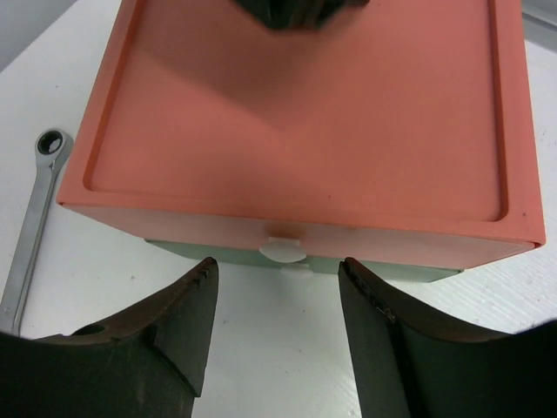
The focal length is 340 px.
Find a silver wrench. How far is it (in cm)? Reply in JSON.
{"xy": [53, 145], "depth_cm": 32.8}
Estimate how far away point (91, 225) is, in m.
0.300
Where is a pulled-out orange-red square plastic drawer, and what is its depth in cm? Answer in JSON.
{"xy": [370, 137], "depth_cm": 13.3}
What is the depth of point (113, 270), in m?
0.285
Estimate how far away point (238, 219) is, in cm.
12.9
